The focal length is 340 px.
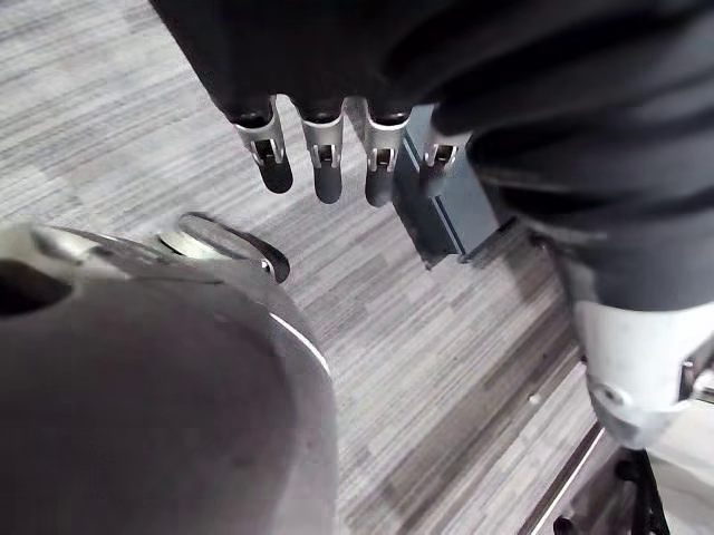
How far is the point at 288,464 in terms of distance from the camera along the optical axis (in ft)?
0.388

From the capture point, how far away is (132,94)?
498 millimetres

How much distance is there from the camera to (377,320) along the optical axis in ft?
2.322

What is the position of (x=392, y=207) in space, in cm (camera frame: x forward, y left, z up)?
(71.6, -5.2, 14.7)

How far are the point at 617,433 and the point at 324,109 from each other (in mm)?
144

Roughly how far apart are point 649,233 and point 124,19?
2.269 feet

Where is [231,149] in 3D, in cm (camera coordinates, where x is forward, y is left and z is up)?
(56.0, 22.4, 21.1)

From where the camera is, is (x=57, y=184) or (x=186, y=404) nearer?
(x=186, y=404)

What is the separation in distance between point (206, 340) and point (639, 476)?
60.38 inches

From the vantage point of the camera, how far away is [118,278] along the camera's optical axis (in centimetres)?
12.5

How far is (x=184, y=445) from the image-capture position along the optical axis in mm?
96

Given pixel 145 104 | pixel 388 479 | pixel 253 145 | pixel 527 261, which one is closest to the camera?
pixel 253 145

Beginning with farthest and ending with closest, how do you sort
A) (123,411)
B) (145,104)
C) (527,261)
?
1. (527,261)
2. (145,104)
3. (123,411)

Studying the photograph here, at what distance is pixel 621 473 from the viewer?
1145 mm

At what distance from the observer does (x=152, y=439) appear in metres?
0.091

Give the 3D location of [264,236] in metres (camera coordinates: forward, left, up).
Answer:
(0.595, 0.180, 0.072)

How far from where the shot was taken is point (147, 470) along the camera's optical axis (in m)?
0.086

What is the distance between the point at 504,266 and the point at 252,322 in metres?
0.827

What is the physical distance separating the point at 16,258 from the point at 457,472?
35.65 inches

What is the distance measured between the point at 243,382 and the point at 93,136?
55.0cm

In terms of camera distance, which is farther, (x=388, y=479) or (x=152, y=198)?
(x=388, y=479)

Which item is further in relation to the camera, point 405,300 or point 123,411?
point 405,300

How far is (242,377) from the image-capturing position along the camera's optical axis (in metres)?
0.125
